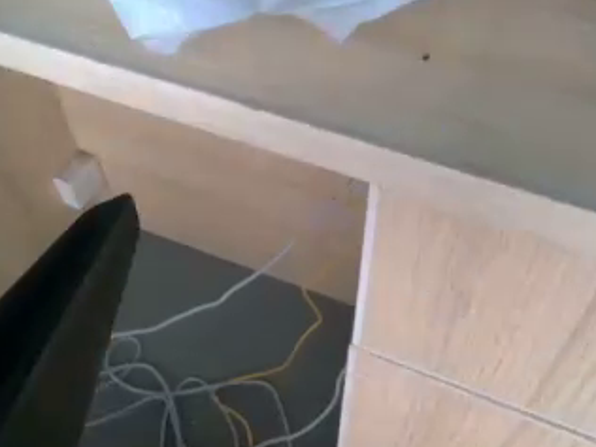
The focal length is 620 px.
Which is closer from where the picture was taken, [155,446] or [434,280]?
[434,280]

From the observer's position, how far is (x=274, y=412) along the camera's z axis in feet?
4.216

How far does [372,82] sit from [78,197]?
49.24 inches

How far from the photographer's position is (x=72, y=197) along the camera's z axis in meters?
1.358

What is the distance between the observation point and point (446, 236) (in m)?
0.221

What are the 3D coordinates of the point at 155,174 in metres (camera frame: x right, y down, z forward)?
(-0.295, -0.102, 1.338)

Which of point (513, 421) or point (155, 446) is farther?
point (155, 446)

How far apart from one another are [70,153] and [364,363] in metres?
1.202

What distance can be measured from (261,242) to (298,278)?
0.129m

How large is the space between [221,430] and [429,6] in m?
1.163

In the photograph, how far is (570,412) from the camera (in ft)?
0.854

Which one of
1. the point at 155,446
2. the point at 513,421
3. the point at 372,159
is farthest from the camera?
the point at 155,446

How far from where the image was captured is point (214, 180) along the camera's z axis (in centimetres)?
126.6

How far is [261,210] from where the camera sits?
1279mm

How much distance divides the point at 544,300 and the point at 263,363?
46.10 inches

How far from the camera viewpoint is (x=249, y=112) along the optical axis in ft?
0.701

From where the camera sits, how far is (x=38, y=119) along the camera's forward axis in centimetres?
125.1

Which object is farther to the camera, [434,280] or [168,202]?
[168,202]

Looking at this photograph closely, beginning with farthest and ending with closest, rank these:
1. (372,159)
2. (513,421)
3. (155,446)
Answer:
(155,446) > (513,421) > (372,159)

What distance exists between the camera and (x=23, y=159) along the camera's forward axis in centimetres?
125.2

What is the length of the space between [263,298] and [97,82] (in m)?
1.210

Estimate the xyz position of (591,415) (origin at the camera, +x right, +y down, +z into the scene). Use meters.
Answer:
(0.126, 0.082, 0.256)

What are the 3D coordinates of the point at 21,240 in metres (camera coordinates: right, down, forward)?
(-0.567, 0.036, 1.327)
